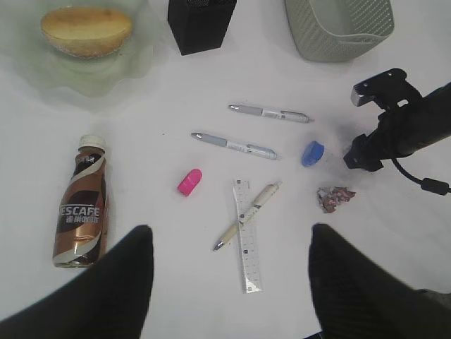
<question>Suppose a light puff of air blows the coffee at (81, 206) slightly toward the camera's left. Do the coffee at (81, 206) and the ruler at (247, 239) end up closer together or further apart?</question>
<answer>Further apart.</answer>
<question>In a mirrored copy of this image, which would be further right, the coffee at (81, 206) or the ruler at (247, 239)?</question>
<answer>The coffee.</answer>
